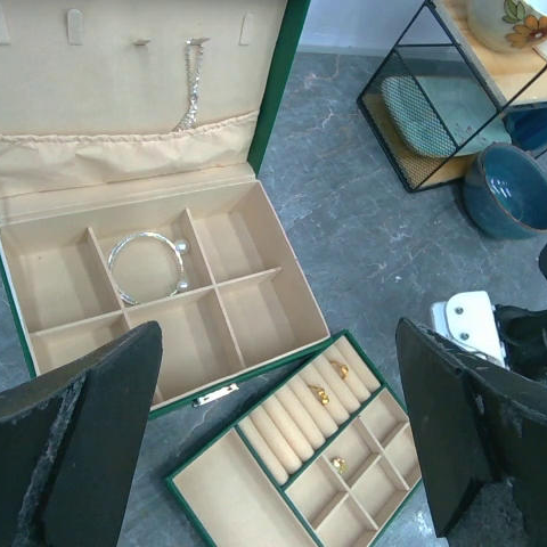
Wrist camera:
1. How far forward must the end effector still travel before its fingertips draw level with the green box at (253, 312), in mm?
168 millimeters from the fingertips.
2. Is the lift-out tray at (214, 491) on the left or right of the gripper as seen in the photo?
Left, as far as I can tell.
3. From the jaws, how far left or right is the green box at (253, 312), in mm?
About 26 millimeters left.
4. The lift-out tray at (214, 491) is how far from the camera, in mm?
It's 358 millimeters away.
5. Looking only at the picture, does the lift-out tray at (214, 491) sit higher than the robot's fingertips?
No.
